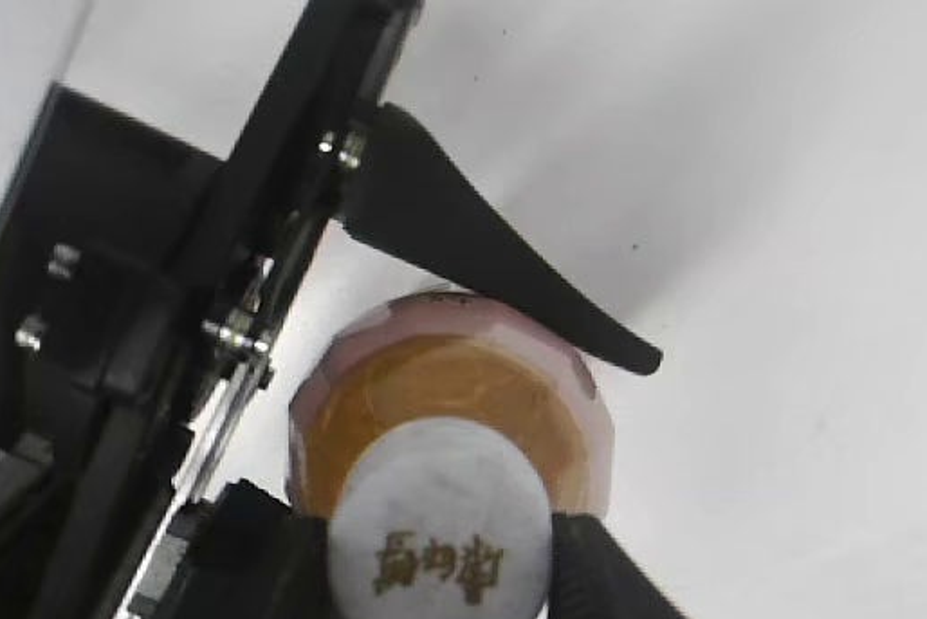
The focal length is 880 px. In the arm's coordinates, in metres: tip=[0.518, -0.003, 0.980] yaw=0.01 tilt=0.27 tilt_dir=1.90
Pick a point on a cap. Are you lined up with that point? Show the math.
Cap: pixel (440, 565)
Where the gripper would land: (441, 586)
Error right in the image ≈ 0.001 m
Error up in the image ≈ 0.007 m
Image right, in the arm's axes = (cos(yaw), sin(yaw)) = (cos(0.01), sin(0.01)) = (1.000, 0.010)
Image up, in the arm's axes = (-sin(yaw), cos(yaw)) = (-0.010, 1.000)
Move = error right × image right + error up × image up = 0.001 × (1.000, 0.010) + 0.007 × (-0.010, 1.000) = (0.001, 0.007) m
Goal = tip + move = (0.518, -0.003) + (0.001, 0.007) = (0.519, 0.004) m
Distance to move = √(0.001² + 0.007²) = 0.007 m
Lined up (within 0.02 m)? 0.007 < 0.02, so yes
